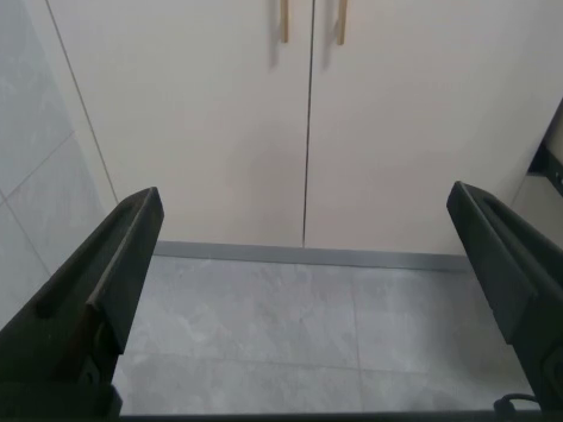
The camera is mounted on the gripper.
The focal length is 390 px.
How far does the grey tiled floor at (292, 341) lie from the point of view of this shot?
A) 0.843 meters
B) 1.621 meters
A) 0.843 meters
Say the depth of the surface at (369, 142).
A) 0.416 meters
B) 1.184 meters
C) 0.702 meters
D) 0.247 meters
C) 0.702 meters
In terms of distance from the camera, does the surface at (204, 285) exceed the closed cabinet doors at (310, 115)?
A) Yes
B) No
A) Yes
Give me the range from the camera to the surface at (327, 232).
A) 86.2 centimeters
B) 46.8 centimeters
A) 86.2 centimeters
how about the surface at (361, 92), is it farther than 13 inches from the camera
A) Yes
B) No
A) Yes
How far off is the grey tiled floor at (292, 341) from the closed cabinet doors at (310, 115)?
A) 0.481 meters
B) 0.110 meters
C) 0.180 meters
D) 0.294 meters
A) 0.481 meters
